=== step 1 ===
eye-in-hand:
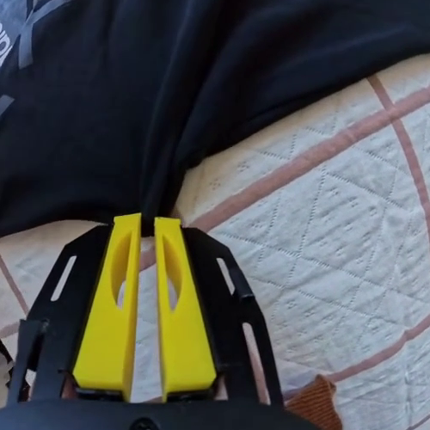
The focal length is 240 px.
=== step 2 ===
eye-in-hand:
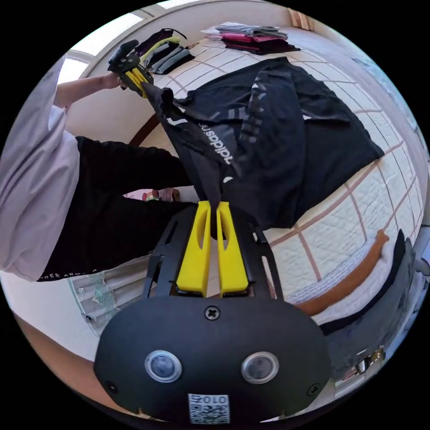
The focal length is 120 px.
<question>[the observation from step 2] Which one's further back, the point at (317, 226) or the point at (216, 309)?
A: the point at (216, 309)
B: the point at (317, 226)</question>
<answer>B</answer>
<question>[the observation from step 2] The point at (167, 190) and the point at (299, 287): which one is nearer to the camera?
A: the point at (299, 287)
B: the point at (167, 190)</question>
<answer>A</answer>
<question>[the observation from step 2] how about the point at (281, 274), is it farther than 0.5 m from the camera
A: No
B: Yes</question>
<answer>A</answer>
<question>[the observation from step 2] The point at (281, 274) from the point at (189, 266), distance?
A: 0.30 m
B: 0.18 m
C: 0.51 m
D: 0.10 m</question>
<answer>A</answer>
